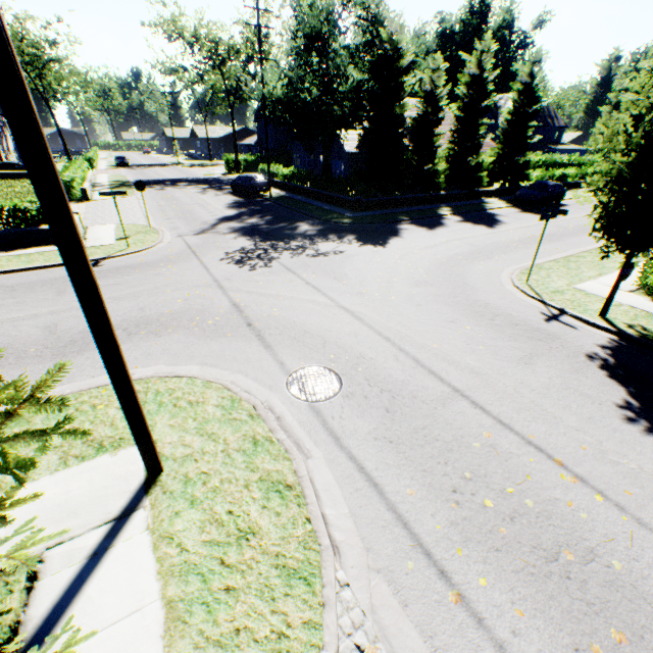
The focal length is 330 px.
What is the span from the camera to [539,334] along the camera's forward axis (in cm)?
847

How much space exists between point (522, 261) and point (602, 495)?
443 inches

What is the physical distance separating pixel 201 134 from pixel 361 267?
7825cm

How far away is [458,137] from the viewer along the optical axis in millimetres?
25812

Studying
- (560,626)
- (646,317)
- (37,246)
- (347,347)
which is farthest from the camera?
(37,246)

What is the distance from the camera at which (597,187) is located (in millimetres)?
8000

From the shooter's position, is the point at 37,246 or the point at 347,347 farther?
the point at 37,246

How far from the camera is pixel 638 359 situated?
7535 mm

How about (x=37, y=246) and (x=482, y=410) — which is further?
(x=37, y=246)

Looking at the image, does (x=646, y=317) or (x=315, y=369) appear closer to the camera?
(x=315, y=369)

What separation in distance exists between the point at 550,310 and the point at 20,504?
11555mm

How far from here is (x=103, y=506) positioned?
14.0ft

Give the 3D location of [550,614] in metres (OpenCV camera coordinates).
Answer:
(2.34, 3.01, 3.41)

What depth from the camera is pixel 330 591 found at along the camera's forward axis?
350 centimetres

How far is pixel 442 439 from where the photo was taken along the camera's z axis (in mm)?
5418

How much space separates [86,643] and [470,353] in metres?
7.63

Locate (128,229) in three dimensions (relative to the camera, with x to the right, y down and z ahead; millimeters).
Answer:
(-10447, -5129, 17188)

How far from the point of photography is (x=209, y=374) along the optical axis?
680 cm

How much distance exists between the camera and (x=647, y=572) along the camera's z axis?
3760mm

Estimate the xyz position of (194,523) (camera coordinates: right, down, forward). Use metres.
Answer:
(-1.66, 2.47, 4.09)

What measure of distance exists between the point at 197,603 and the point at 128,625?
0.65 meters

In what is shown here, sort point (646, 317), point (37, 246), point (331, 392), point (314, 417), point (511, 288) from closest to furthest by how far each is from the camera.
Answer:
1. point (314, 417)
2. point (331, 392)
3. point (646, 317)
4. point (511, 288)
5. point (37, 246)

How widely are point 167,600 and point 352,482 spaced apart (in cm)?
249
